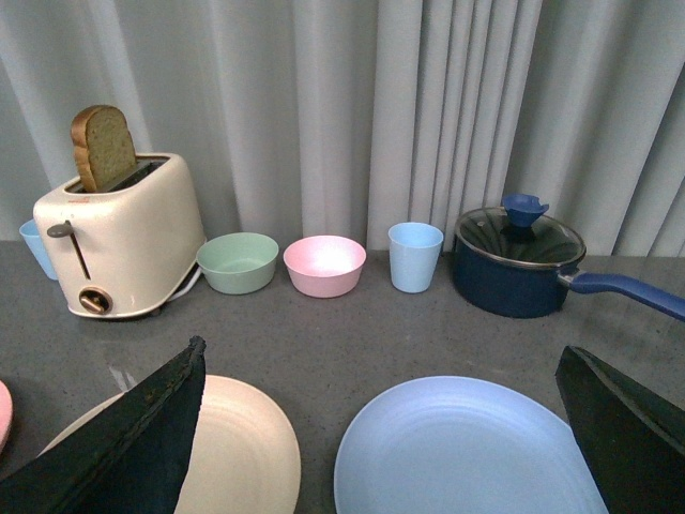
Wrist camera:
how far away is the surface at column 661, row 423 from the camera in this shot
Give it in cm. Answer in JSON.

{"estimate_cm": 7.2}

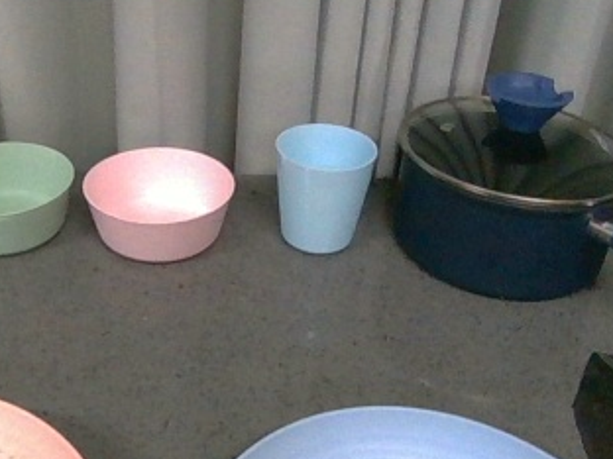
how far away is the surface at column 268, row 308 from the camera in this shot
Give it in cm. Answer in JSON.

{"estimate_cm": 55.0}

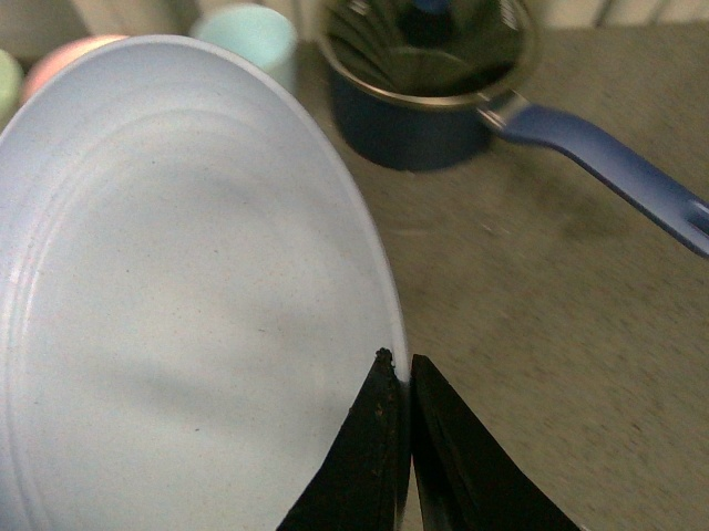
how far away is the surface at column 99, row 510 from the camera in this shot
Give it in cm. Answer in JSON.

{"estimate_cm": 15.3}

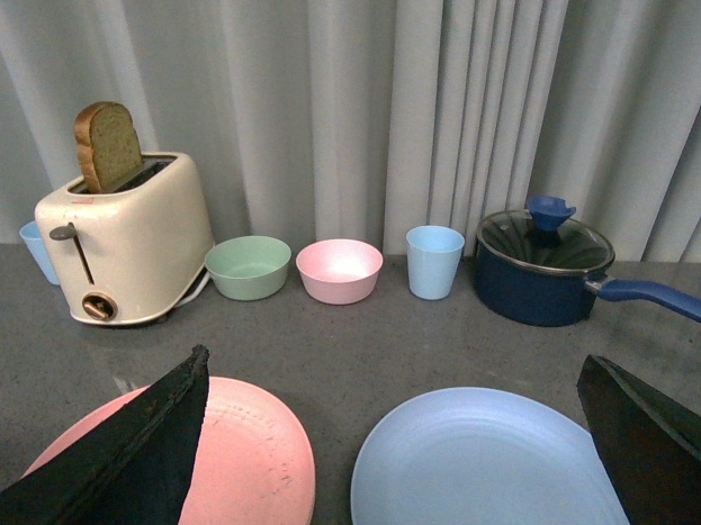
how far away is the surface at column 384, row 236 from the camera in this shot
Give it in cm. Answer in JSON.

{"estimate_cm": 72.1}

